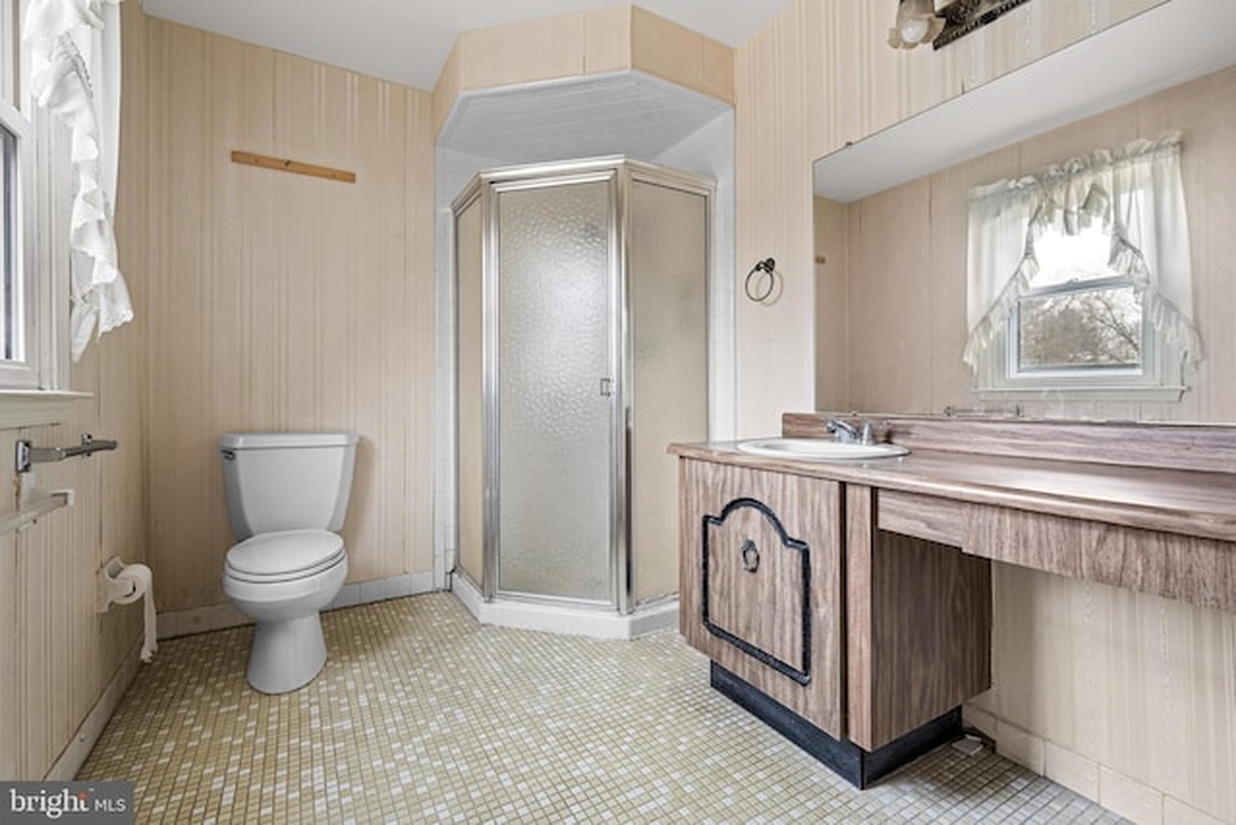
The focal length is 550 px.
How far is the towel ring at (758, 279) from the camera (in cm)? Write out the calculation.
Endpoints: (765, 257), (765, 303)
Actual span ≈ 18.1 cm
Span in pixels = 303 - 257 = 46 px
Depth = focal length · actual span / span in pixels = 550 · 18.1 / 46 = 216.4 cm
